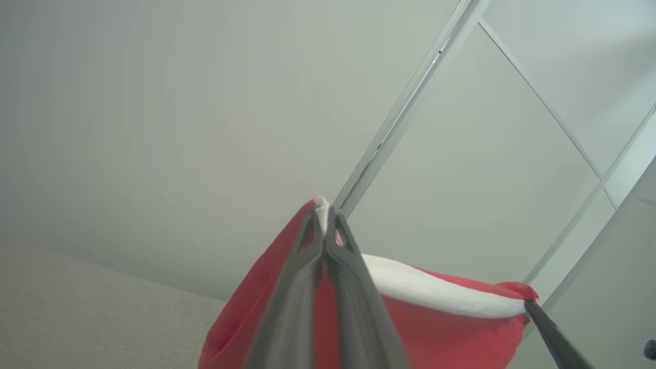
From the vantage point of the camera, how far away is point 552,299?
1092mm

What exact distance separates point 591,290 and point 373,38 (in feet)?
4.318

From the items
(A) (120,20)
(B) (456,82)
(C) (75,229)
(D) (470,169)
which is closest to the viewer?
(A) (120,20)

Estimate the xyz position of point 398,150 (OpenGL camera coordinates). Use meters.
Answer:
(0.216, 0.139, -0.765)

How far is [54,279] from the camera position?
31.8 centimetres

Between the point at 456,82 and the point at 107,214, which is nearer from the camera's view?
the point at 107,214

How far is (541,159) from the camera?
930 millimetres

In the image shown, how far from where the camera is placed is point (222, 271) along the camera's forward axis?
0.721 meters

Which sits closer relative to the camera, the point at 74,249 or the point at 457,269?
the point at 74,249

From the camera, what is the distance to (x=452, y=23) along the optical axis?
0.657m

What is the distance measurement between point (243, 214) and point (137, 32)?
17.89 inches

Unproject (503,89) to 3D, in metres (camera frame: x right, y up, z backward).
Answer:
(0.558, 0.340, -0.781)

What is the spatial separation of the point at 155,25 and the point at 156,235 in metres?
0.473

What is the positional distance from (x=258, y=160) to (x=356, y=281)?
2.027 ft

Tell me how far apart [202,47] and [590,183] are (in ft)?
5.094

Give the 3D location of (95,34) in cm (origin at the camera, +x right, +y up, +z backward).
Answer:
(-45.0, 31.4, -45.7)

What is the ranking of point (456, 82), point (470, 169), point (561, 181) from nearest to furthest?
1. point (456, 82)
2. point (470, 169)
3. point (561, 181)

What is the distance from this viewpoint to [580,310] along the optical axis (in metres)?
1.020

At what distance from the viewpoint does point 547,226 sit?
3.521 ft

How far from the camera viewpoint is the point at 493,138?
83.6 cm

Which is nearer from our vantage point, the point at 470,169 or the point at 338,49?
the point at 338,49

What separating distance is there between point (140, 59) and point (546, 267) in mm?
1692

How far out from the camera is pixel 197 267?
69.1 centimetres
